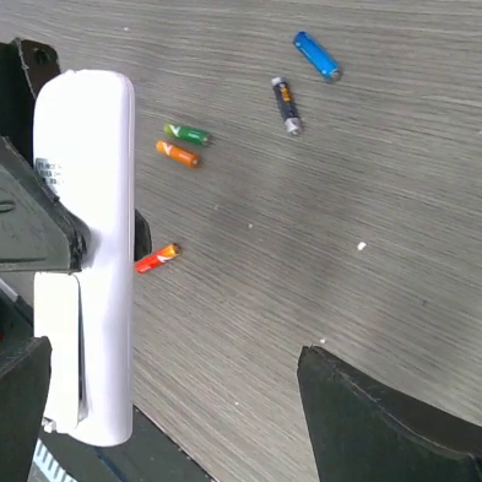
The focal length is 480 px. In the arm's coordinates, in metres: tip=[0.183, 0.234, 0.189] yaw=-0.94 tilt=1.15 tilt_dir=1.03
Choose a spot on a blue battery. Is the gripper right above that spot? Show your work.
Blue battery: at (307, 45)
Going straight down, the gripper lands at: (370, 355)
Gap right in the image ~ -0.024 m
Gap up in the image ~ 0.196 m
Image right, in the arm's axes = (cos(yaw), sin(yaw)) = (cos(-0.94), sin(-0.94)) = (0.590, -0.808)
Image up, in the arm's axes = (-sin(yaw), cos(yaw)) = (0.808, 0.590)
Move = gap right * image right + gap up * image up = -0.024 * (0.590, -0.808) + 0.196 * (0.808, 0.590) = (0.144, 0.135) m
Target = tip + move = (0.183, 0.234) + (0.144, 0.135) = (0.327, 0.369) m
Length of the move = sqrt(0.144**2 + 0.135**2) = 0.197 m
Lined up (within 0.02 m)? 0.197 >= 0.02, so no
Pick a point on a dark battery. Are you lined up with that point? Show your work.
Dark battery: at (287, 109)
Going straight down, the gripper lands at: (370, 355)
Gap right in the image ~ -0.040 m
Gap up in the image ~ 0.159 m
Image right, in the arm's axes = (cos(yaw), sin(yaw)) = (cos(-0.94), sin(-0.94)) = (0.590, -0.808)
Image up, in the arm's axes = (-sin(yaw), cos(yaw)) = (0.808, 0.590)
Move = gap right * image right + gap up * image up = -0.040 * (0.590, -0.808) + 0.159 * (0.808, 0.590) = (0.105, 0.126) m
Target = tip + move = (0.183, 0.234) + (0.105, 0.126) = (0.288, 0.360) m
Length of the move = sqrt(0.105**2 + 0.126**2) = 0.164 m
Lined up (within 0.02 m)? 0.164 >= 0.02, so no
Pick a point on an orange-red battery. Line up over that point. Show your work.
Orange-red battery: at (164, 147)
Going straight down, the gripper lands at: (370, 355)
Gap right in the image ~ -0.145 m
Gap up in the image ~ 0.162 m
Image right, in the arm's axes = (cos(yaw), sin(yaw)) = (cos(-0.94), sin(-0.94)) = (0.590, -0.808)
Image up, in the arm's axes = (-sin(yaw), cos(yaw)) = (0.808, 0.590)
Move = gap right * image right + gap up * image up = -0.145 * (0.590, -0.808) + 0.162 * (0.808, 0.590) = (0.045, 0.213) m
Target = tip + move = (0.183, 0.234) + (0.045, 0.213) = (0.228, 0.447) m
Length of the move = sqrt(0.045**2 + 0.213**2) = 0.218 m
Already lined up (within 0.02 m)? 0.218 >= 0.02, so no
